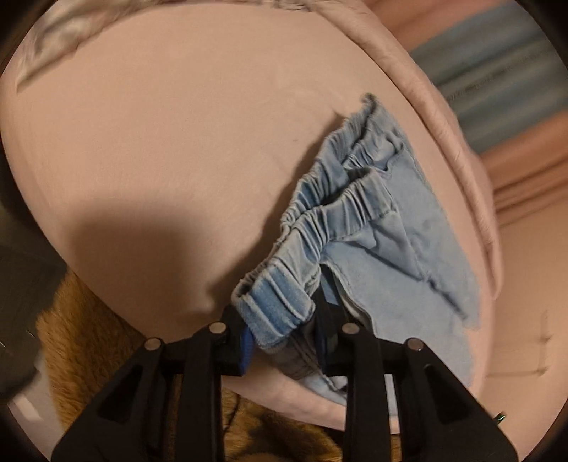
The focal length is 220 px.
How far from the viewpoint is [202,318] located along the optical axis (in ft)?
0.322

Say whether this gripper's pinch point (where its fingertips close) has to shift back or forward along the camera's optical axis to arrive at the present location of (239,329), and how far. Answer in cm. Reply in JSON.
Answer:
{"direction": "back", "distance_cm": 5.3}

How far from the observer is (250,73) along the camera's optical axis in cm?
16.6

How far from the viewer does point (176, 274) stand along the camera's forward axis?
0.320 ft

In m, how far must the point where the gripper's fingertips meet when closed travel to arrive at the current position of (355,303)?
0.049

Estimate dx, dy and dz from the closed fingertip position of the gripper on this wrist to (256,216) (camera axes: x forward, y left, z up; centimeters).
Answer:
(0.0, 1.7, 4.5)

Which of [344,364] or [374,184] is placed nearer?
[344,364]

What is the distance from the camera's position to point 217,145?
12.8 centimetres

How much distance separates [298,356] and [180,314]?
0.063m

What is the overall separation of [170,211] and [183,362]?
7.5 centimetres

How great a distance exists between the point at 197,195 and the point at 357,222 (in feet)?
0.316

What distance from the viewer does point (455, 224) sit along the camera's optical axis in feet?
1.320

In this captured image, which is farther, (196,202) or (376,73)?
(376,73)

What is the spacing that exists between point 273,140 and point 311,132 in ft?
0.159

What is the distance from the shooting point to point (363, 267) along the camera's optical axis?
0.150 m

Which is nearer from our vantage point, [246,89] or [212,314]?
[212,314]

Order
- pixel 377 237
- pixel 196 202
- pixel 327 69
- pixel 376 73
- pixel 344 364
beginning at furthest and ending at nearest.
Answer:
pixel 376 73 > pixel 327 69 > pixel 377 237 > pixel 196 202 > pixel 344 364

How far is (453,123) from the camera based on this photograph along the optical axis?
0.767 m

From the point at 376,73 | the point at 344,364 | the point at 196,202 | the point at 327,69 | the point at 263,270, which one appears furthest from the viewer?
the point at 376,73

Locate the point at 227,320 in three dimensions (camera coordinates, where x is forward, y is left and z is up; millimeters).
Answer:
(82, 24, -36)

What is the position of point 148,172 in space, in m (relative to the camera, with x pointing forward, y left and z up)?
(0.101, 0.076, 0.033)

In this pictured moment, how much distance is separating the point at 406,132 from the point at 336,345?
0.445m

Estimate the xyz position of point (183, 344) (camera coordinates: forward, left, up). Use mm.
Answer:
(66, 37, -41)

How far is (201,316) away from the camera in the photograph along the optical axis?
0.324 feet

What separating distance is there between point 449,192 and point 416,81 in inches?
14.53

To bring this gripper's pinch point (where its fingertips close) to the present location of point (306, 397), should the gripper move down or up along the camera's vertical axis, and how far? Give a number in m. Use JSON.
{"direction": "down", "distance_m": 0.074}

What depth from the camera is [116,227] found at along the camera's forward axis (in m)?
0.085
